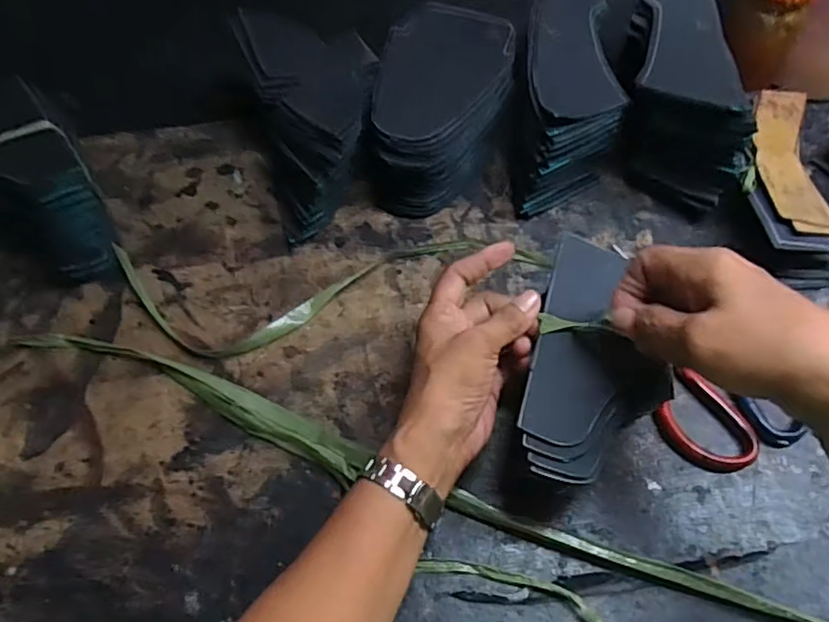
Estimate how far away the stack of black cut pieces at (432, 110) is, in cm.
51.0
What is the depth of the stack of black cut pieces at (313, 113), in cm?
50.8
